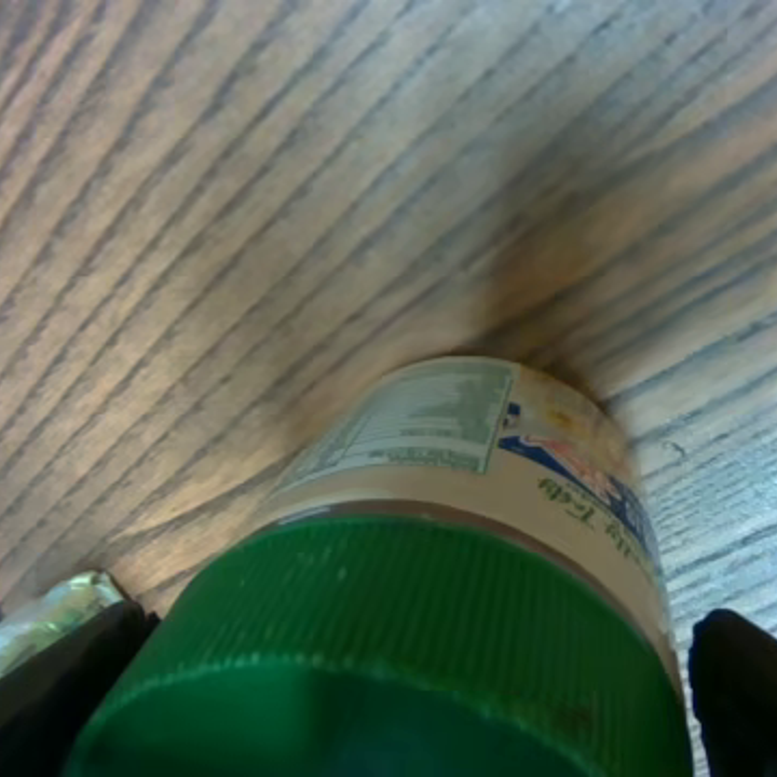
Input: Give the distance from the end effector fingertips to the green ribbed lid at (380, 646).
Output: 1.5 in
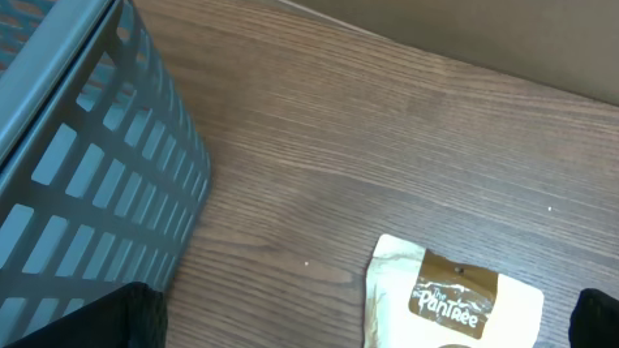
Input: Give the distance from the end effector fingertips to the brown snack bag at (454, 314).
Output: 11.4 in
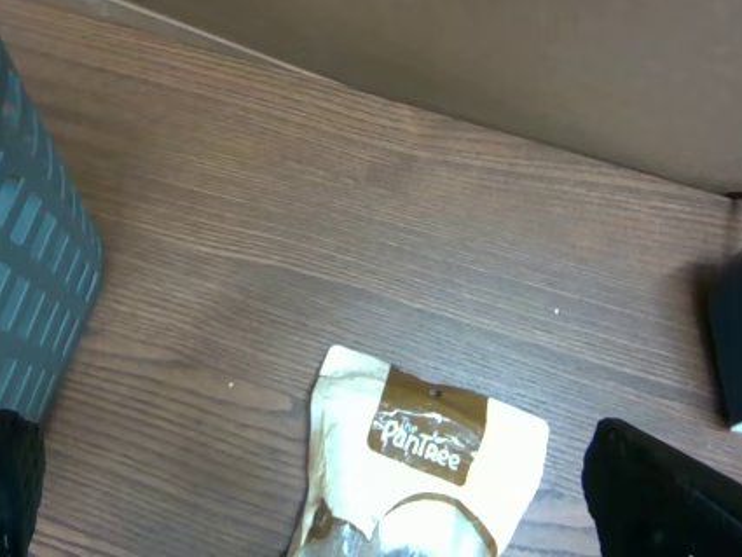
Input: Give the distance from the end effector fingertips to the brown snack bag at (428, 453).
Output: 11.4 in
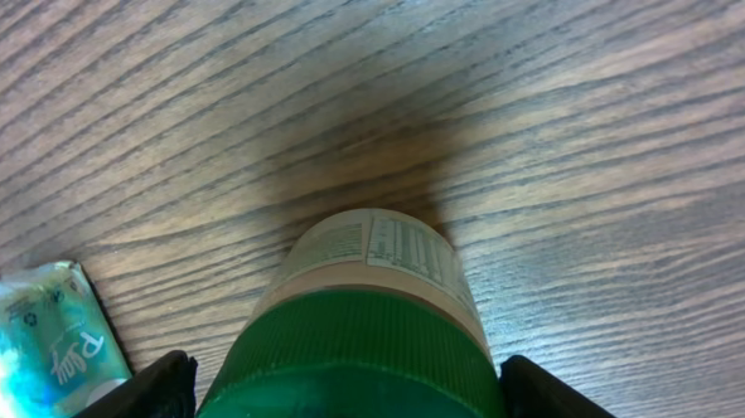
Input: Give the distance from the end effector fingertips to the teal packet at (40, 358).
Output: 4.5 in
